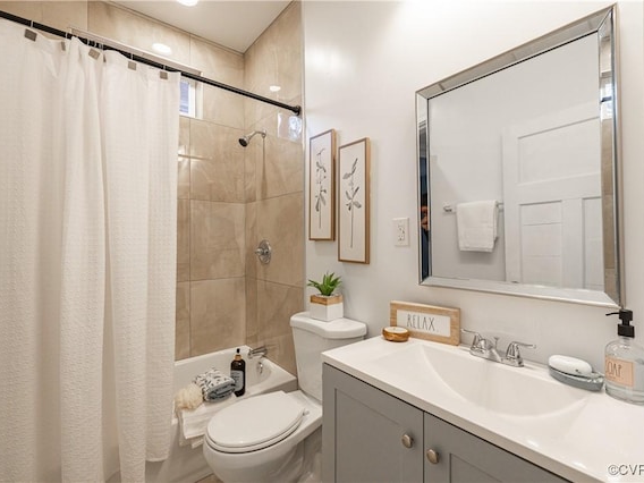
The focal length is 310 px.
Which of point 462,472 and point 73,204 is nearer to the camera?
point 462,472

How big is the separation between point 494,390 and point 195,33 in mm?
2611

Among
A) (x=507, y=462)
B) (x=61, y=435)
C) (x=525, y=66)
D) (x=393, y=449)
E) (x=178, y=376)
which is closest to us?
(x=507, y=462)

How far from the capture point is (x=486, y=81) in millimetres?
1036

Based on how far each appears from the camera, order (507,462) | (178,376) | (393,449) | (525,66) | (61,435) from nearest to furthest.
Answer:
(507,462), (393,449), (525,66), (61,435), (178,376)

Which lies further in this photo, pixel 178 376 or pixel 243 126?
pixel 243 126

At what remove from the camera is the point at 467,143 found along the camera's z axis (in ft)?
3.59

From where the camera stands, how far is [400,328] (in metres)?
1.19

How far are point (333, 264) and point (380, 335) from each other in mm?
419

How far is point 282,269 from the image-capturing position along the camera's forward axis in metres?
1.95

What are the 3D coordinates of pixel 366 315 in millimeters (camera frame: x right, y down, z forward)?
(200, 334, 1406)

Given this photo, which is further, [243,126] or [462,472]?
[243,126]

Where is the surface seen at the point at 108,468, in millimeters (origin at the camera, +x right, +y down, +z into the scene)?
(-919, 978, 1321)

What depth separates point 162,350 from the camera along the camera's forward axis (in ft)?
4.44

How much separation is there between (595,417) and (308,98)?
1746mm

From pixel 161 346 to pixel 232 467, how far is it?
57 cm

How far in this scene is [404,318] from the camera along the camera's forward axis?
1201 millimetres

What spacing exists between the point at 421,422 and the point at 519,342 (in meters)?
0.42

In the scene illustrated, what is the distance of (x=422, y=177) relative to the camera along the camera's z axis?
118 cm

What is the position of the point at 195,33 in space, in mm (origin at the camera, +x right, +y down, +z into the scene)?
(-871, -1431, 2130)

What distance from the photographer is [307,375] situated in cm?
145

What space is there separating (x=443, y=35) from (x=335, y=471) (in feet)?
4.98

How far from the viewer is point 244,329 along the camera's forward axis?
2.32 meters
